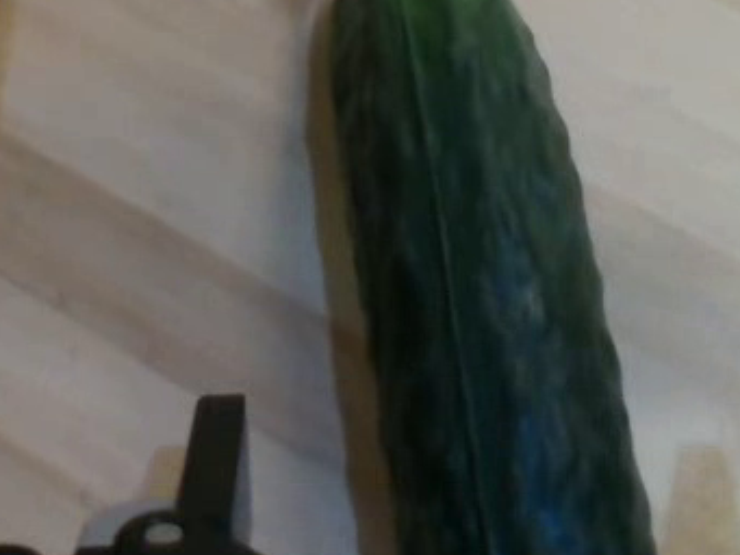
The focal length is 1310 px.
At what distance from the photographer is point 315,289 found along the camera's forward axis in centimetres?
24.3

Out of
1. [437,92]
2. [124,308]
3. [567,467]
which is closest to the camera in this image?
[567,467]

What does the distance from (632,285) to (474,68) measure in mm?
56

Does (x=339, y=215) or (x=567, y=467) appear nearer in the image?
(x=567, y=467)

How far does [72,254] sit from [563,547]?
0.105 meters

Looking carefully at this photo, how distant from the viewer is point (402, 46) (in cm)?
22.3

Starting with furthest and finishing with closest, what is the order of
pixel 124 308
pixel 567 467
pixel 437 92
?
1. pixel 124 308
2. pixel 437 92
3. pixel 567 467

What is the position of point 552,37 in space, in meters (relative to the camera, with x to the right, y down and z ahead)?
(0.036, -0.048, 0.262)

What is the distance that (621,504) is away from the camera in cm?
20.0

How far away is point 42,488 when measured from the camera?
0.228 m

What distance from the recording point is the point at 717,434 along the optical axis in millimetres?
240

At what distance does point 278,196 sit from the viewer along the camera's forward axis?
0.248 metres

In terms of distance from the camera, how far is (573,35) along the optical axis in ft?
0.860

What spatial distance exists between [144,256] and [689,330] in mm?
101

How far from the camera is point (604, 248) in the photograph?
0.249 m

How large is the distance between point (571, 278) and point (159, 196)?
8.2 cm

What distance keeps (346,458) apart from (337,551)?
16 millimetres

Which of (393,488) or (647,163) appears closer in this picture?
(393,488)

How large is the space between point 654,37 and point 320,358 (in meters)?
0.094

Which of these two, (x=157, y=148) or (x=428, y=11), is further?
(x=157, y=148)

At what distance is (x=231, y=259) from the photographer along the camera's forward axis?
0.798 ft

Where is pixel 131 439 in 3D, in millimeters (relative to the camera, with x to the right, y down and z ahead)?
(-42, 29, 232)

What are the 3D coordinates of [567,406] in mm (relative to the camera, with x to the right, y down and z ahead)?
(29, 19, 200)
